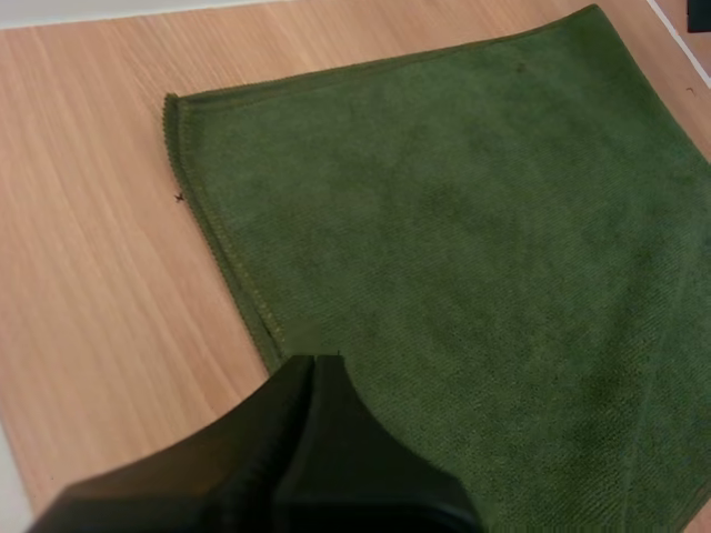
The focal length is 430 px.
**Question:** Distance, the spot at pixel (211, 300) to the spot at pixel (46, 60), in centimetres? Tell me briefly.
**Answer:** Between the spot at pixel (211, 300) and the spot at pixel (46, 60), the distance is 15.1 cm.

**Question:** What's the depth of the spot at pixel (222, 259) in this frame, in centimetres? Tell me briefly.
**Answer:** The range from the camera to the spot at pixel (222, 259) is 21.3 cm.

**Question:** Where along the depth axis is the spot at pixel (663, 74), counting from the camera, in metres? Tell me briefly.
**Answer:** Measured from the camera, the spot at pixel (663, 74) is 0.393 m away.

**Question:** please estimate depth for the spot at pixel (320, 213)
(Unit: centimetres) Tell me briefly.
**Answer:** The spot at pixel (320, 213) lies at roughly 23.6 cm from the camera.

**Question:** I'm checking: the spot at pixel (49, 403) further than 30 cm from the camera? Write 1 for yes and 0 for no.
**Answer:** 0

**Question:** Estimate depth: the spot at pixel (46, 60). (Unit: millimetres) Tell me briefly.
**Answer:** The spot at pixel (46, 60) appears at a camera distance of 218 mm.

